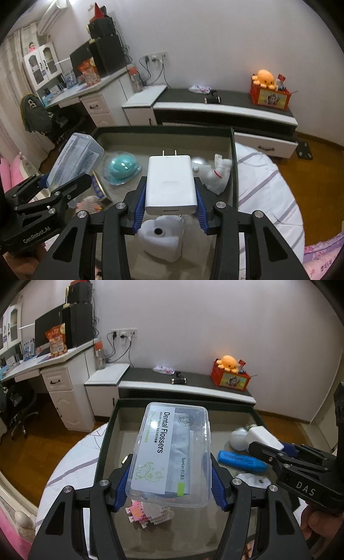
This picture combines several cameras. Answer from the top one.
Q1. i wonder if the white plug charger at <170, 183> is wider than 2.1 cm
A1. Yes

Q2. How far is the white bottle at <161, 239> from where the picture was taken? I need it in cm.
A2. Approximately 10.5 cm

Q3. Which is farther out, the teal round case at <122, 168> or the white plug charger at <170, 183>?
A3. The teal round case

